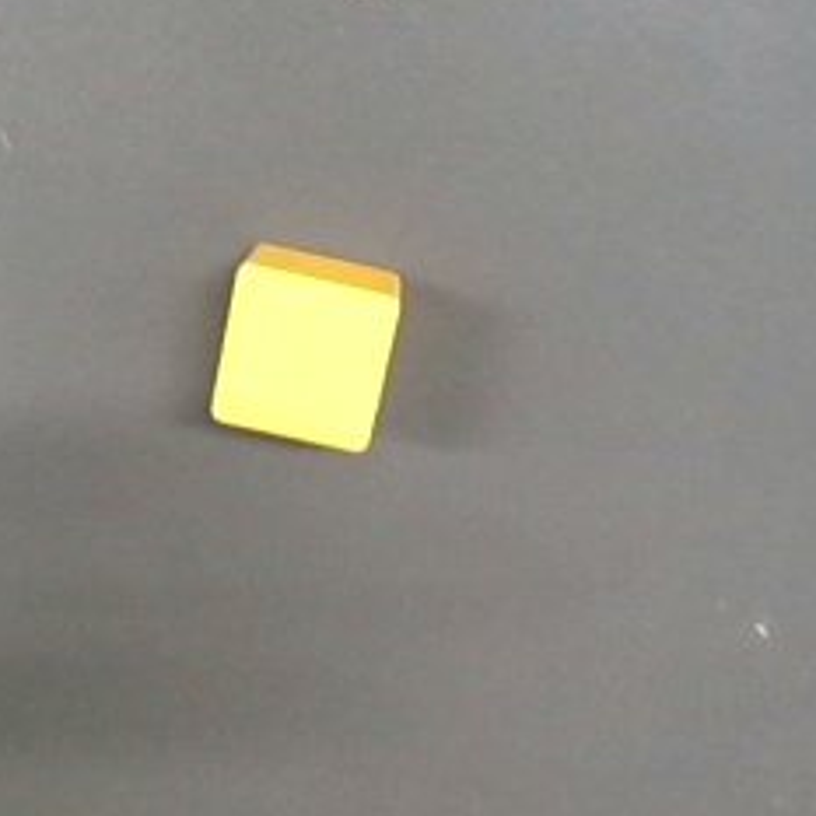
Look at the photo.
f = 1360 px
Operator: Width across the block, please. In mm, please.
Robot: 53 millimetres.
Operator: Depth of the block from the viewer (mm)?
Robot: 409 millimetres.
